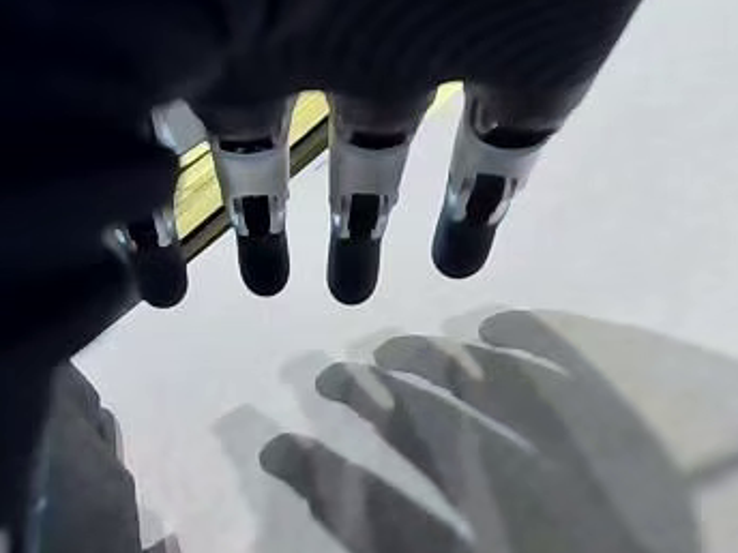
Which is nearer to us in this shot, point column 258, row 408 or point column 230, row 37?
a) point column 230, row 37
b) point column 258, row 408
a)

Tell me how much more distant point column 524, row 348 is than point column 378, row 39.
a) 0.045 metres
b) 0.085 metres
b)

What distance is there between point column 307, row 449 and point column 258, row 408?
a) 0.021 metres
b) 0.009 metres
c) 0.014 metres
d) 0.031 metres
d)

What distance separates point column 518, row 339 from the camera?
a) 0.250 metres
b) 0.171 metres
b)

